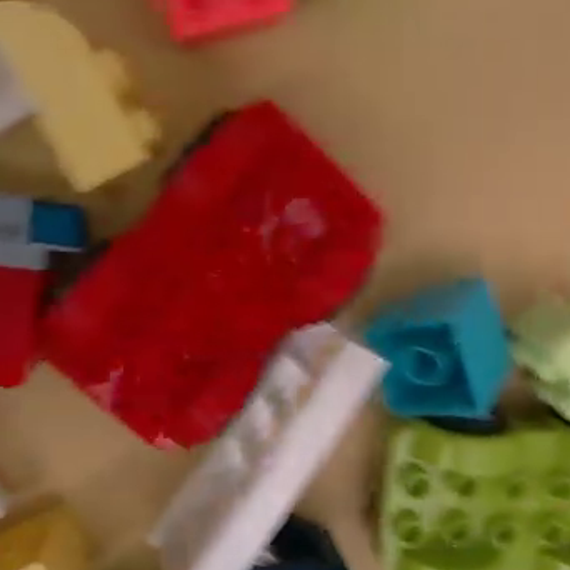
the pale yellow curved block at column 80, row 92 - width: 2.5 centimetres
the pale yellow curved block at column 80, row 92 camera distance: 16.3 centimetres
the white long block at column 265, row 482 camera range: 18.6 centimetres
